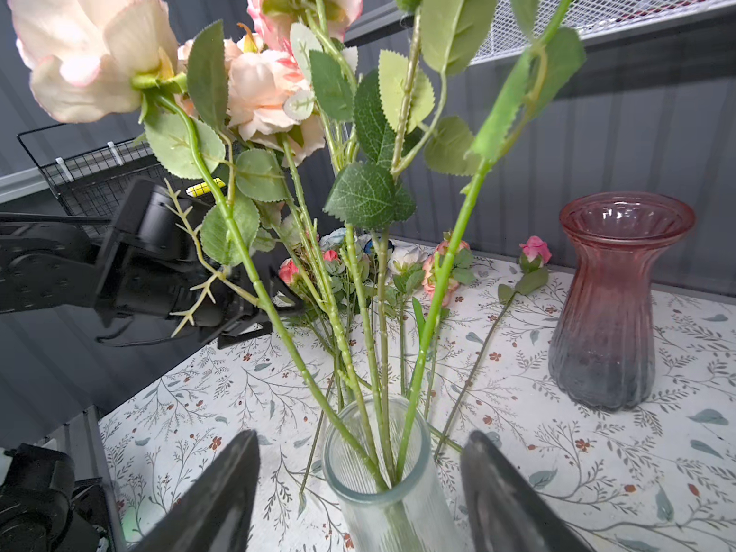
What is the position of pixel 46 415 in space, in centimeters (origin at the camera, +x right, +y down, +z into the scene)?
(-57.4, 23.3, 56.2)

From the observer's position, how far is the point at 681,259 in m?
0.51

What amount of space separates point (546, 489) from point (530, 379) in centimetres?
13.2

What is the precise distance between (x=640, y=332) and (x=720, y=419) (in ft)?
0.42

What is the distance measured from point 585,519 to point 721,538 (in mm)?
95

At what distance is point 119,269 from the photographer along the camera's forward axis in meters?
0.28

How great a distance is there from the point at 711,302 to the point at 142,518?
80.9 centimetres

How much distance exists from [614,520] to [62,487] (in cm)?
54.2

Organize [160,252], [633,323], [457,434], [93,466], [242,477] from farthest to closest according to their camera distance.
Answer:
[93,466]
[457,434]
[633,323]
[160,252]
[242,477]

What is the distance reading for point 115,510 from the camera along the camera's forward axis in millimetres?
420

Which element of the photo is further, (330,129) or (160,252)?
(160,252)

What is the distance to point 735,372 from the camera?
37.9 centimetres

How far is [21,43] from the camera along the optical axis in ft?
0.51

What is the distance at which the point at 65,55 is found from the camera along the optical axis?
15.9 cm

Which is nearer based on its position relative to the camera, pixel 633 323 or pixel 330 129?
pixel 330 129

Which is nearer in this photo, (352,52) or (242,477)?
(242,477)

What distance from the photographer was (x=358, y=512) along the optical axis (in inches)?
6.92

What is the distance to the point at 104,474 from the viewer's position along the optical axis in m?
0.47

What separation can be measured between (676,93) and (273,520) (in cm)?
70.2

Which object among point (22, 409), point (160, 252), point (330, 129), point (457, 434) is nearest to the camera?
point (330, 129)

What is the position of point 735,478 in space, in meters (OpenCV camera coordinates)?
(0.335, 0.173, 0.306)

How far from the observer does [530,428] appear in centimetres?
38.2

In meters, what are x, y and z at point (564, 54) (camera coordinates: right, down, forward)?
(0.084, -0.089, 0.136)
